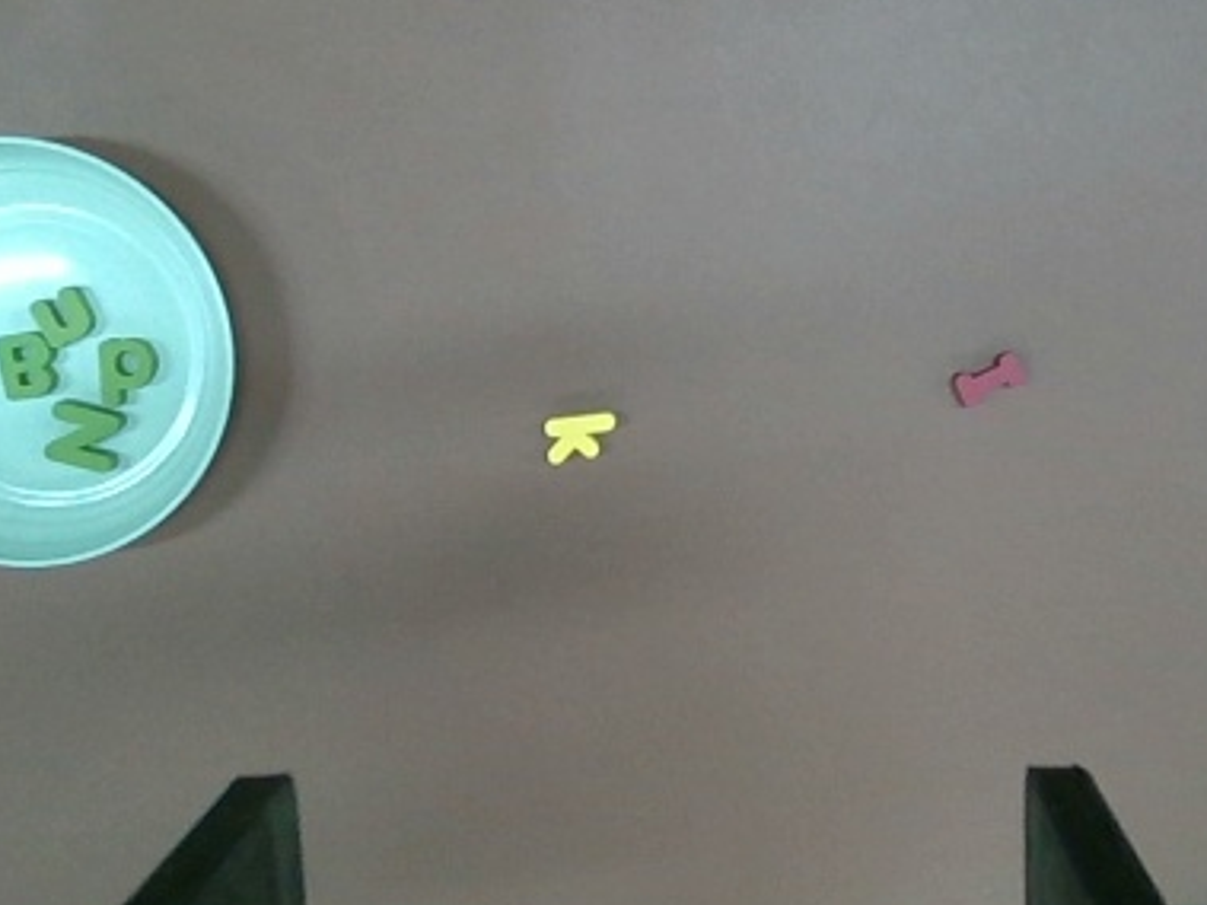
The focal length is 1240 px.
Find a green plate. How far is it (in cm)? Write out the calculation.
Pixel: (14, 352)
Opposite edges: (14, 138), (14, 565)
Size in the image = 565 - 138 = 427 px
Actual size ≈ 19.8 cm
Depth = focal length · actual size / size in the image = 1240 · 19.8 / 427 = 57.5 cm
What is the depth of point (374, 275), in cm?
58.4
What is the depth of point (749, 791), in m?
0.625
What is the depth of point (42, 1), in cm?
56.3
